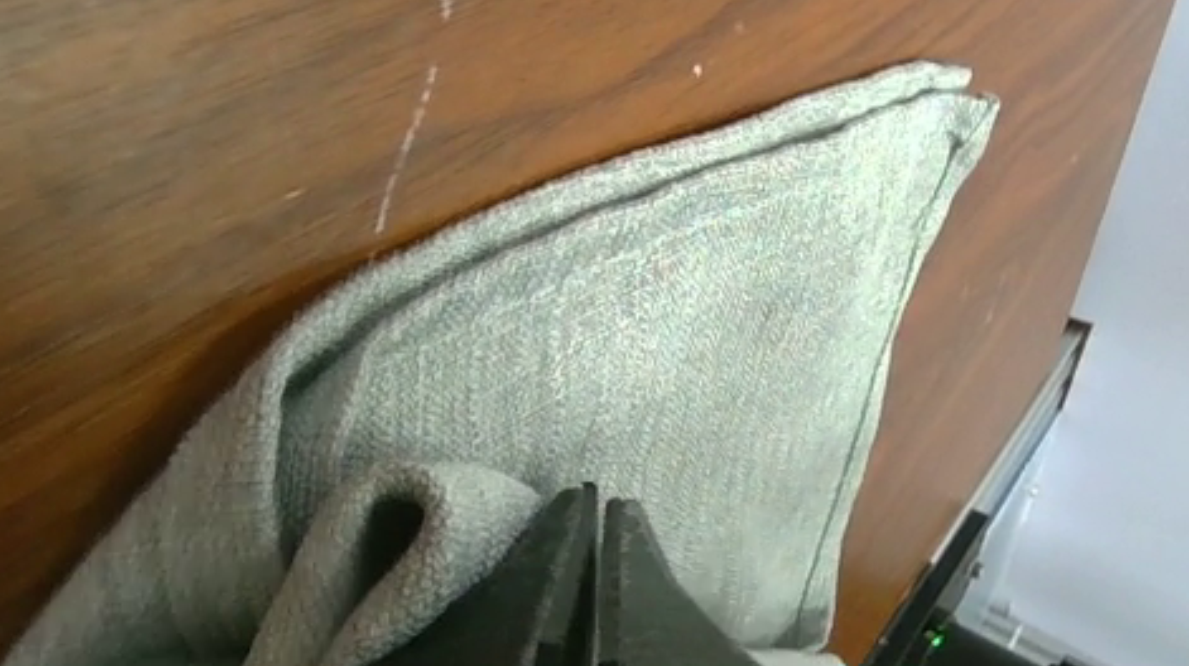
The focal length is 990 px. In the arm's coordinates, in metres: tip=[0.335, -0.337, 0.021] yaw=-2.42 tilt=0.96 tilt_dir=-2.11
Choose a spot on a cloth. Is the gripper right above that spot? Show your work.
Cloth: pixel (662, 329)
Where the gripper would land: (550, 486)
Error right in the picture ≈ 0.027 m
Error up in the picture ≈ 0.016 m
Picture right, in the arm's axes = (cos(yaw), sin(yaw)) = (cos(-2.42), sin(-2.42)) = (-0.751, -0.661)
Picture up, in the arm's axes = (-sin(yaw), cos(yaw)) = (0.661, -0.751)
Move = error right × picture right + error up × picture up = 0.027 × (-0.751, -0.661) + 0.016 × (0.661, -0.751) = (-0.010, -0.030) m
Goal = tip + move = (0.335, -0.337) + (-0.010, -0.030) = (0.325, -0.367) m
Distance to move = √((-0.010)² + (-0.030)²) = 0.032 m
Lined up (within 0.02 m)? 0.032 ≥ 0.02, so no
